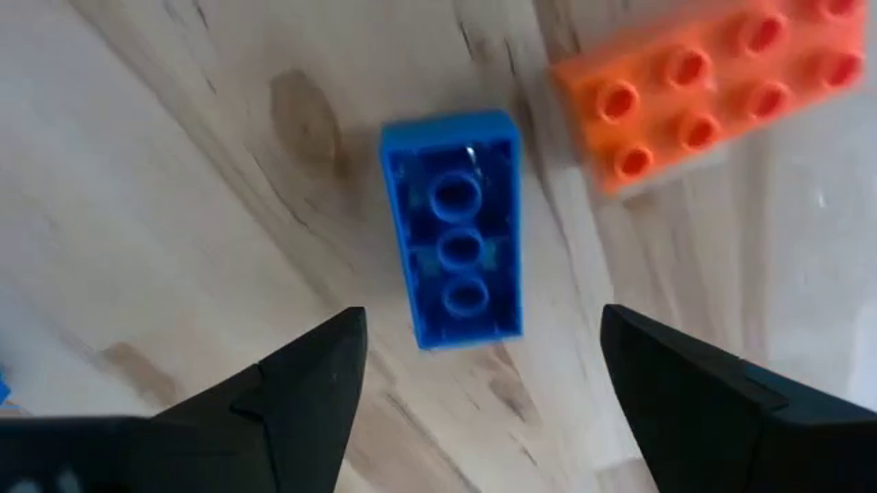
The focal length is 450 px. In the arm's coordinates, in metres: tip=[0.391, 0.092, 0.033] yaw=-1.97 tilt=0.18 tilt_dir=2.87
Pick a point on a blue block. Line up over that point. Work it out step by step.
Blue block: pixel (452, 229)
Where the gripper would land: (483, 283)
Offset right in the picture ≈ -0.009 m
Offset up in the picture ≈ 0.018 m
Picture right, in the arm's axes = (cos(yaw), sin(yaw)) = (cos(-1.97), sin(-1.97)) = (-0.389, -0.921)
Picture up, in the arm's axes = (-sin(yaw), cos(yaw)) = (0.921, -0.389)
Move = offset right × picture right + offset up × picture up = -0.009 × (-0.389, -0.921) + 0.018 × (0.921, -0.389) = (0.020, 0.001) m
New position = tip + move = (0.391, 0.092) + (0.020, 0.001) = (0.411, 0.093) m
Length of the move = √(0.020² + 0.001²) = 0.02002 m
Lined up to begin with (within 0.02 m)? 0.02002 ≥ 0.02, so no
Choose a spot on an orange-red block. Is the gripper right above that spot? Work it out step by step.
Orange-red block: pixel (706, 89)
Where the gripper would land: (483, 283)
Offset right in the picture ≈ 0.051 m
Offset up in the picture ≈ 0.051 m
Picture right, in the arm's axes = (cos(yaw), sin(yaw)) = (cos(-1.97), sin(-1.97)) = (-0.389, -0.921)
Picture up, in the arm's axes = (-sin(yaw), cos(yaw)) = (0.921, -0.389)
Move = offset right × picture right + offset up × picture up = 0.051 × (-0.389, -0.921) + 0.051 × (0.921, -0.389) = (0.027, -0.067) m
New position = tip + move = (0.391, 0.092) + (0.027, -0.067) = (0.418, 0.025) m
Length of the move = √(0.027² + (-0.067)²) = 0.072 m
Lined up (within 0.02 m)? 0.072 ≥ 0.02, so no
